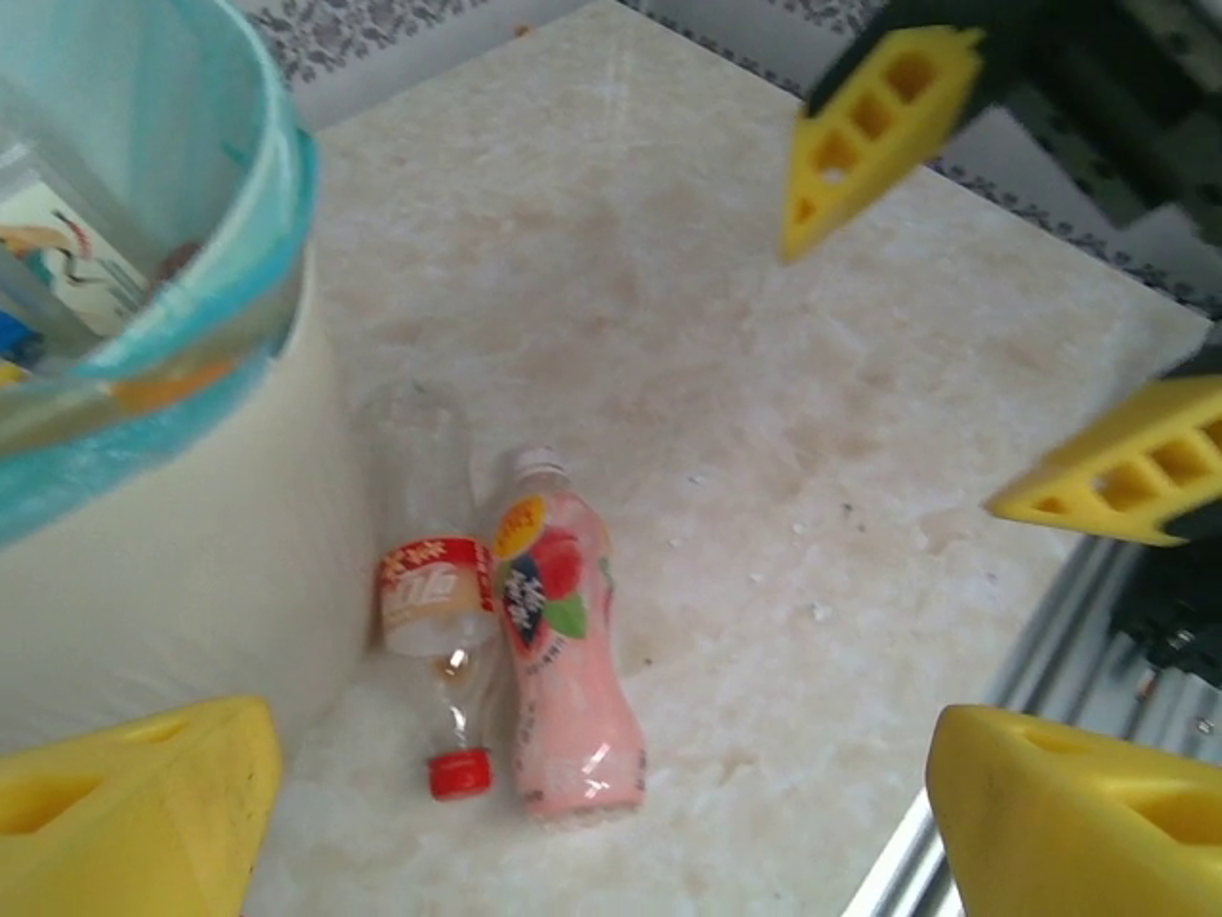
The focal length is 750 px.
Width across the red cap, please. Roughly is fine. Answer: I'd say 28 millimetres.
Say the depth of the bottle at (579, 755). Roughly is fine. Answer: About 348 millimetres from the camera.
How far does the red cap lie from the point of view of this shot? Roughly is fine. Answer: Roughly 358 millimetres from the viewpoint.
